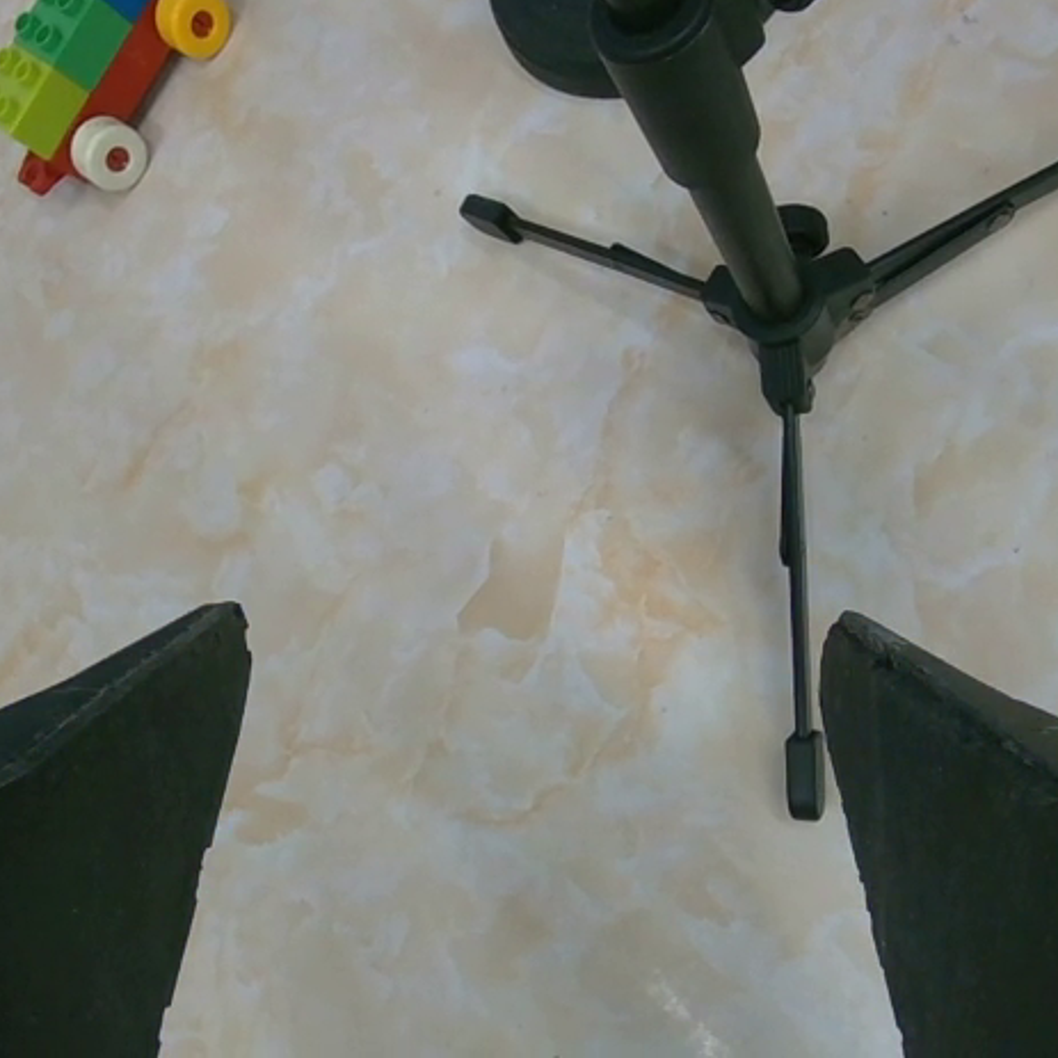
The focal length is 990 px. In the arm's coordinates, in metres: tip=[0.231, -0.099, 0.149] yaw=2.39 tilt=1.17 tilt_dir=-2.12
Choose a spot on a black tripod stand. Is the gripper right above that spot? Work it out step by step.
Black tripod stand: pixel (679, 19)
Going straight down, the gripper lands at: (739, 695)
Gap right in the image ≈ 0.033 m (measured in the arm's xy plane; from this camera angle, the point appears left of the landing spot)
Gap up in the image ≈ 0.083 m
Image right, in the arm's axes = (cos(yaw), sin(yaw)) = (cos(2.39), sin(2.39)) = (-0.731, 0.683)
Image up, in the arm's axes = (-sin(yaw), cos(yaw)) = (-0.683, -0.731)
Move = gap right × image right + gap up × image up = 0.033 × (-0.731, 0.683) + 0.083 × (-0.683, -0.731) = (-0.081, -0.038) m
Target = tip + move = (0.231, -0.099) + (-0.081, -0.038) = (0.150, -0.137) m
Distance to move = √((-0.081)² + (-0.038)²) = 0.089 m
Lined up (within 0.02 m)? 0.089 ≥ 0.02, so no
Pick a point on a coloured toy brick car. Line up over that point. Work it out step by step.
Coloured toy brick car: pixel (119, 12)
Going straight down, the gripper lands at: (739, 695)
Gap right in the image ≈ -0.217 m
Gap up in the image ≈ 0.264 m
Image right, in the arm's axes = (cos(yaw), sin(yaw)) = (cos(2.39), sin(2.39)) = (-0.731, 0.683)
Image up, in the arm's axes = (-sin(yaw), cos(yaw)) = (-0.683, -0.731)
Move = gap right × image right + gap up × image up = -0.217 × (-0.731, 0.683) + 0.264 × (-0.683, -0.731) = (-0.022, -0.341) m
Target = tip + move = (0.231, -0.099) + (-0.022, -0.341) = (0.209, -0.440) m
Distance to move = √((-0.022)² + (-0.341)²) = 0.342 m
Lined up before moving (within 0.02 m)? 0.342 ≥ 0.02, so no
